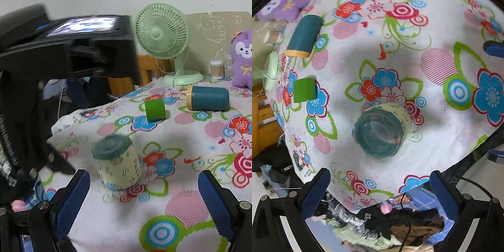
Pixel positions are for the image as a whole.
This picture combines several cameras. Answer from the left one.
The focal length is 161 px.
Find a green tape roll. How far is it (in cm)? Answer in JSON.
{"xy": [154, 106], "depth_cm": 36.5}
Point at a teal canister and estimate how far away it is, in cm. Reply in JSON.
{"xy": [207, 98], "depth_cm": 35.9}
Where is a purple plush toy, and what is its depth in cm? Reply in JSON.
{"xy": [247, 60], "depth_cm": 40.8}
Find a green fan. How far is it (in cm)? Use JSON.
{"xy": [161, 29], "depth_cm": 45.2}
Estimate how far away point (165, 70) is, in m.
0.74
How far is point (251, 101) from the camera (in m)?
0.38
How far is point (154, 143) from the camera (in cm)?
31.4
